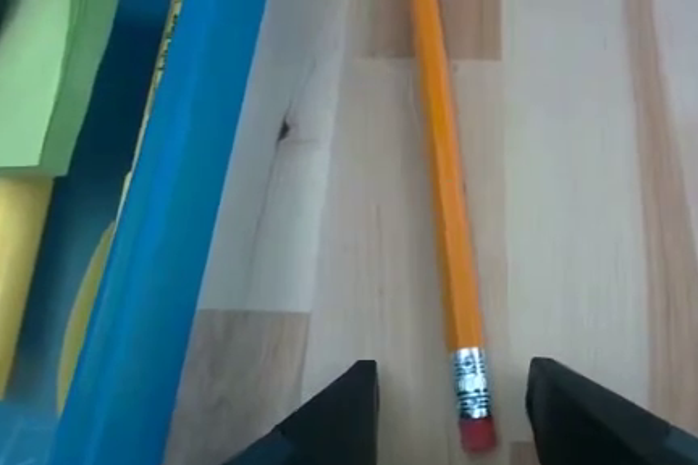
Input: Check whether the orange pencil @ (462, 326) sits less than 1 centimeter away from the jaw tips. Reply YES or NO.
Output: NO
